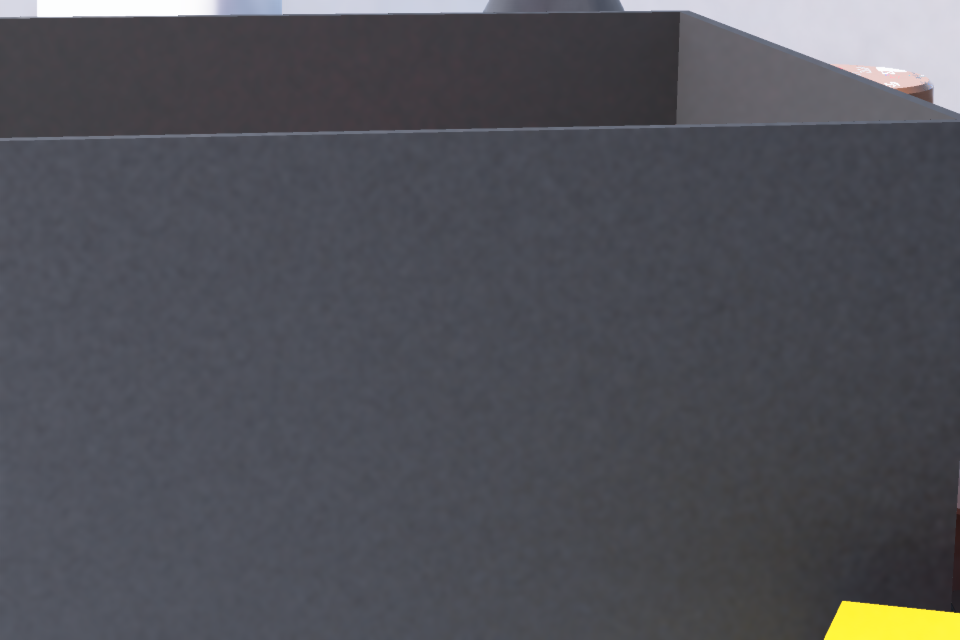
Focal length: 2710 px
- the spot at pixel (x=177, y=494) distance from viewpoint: 0.71 m.
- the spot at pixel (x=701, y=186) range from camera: 0.72 m.
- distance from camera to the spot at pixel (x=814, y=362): 0.74 m.
